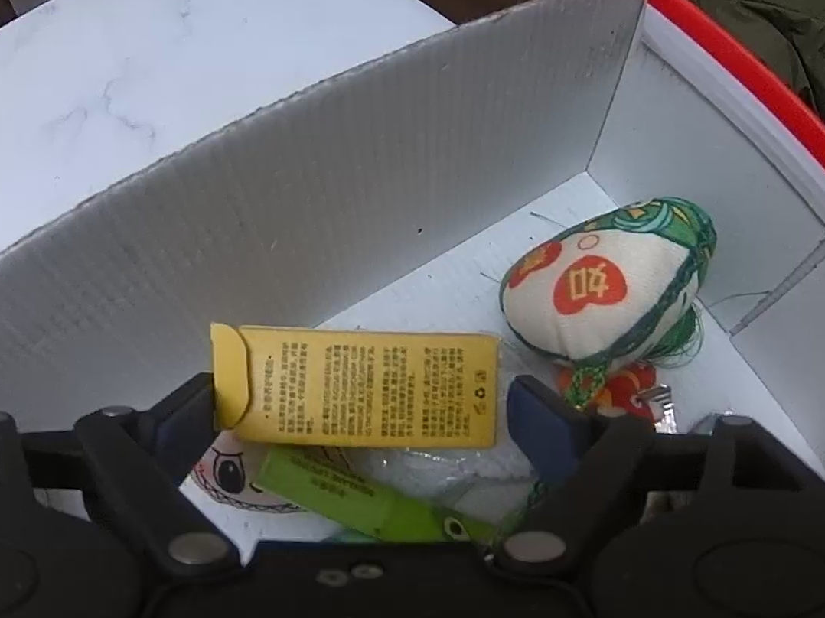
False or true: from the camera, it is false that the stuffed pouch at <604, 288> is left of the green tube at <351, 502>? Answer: true
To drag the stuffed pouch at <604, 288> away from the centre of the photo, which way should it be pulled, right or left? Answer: right
